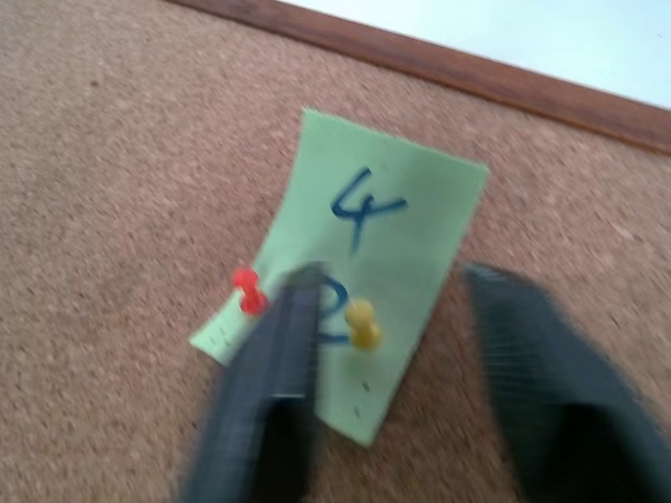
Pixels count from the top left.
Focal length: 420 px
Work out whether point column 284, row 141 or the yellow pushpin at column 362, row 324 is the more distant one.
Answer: point column 284, row 141
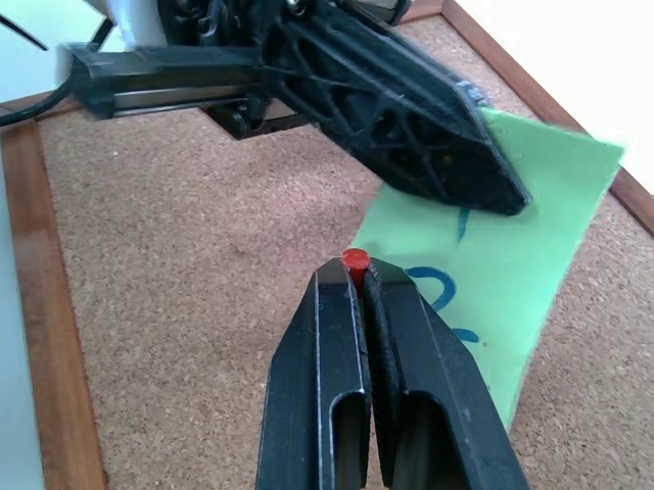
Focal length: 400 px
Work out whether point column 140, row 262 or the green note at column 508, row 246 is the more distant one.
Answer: point column 140, row 262
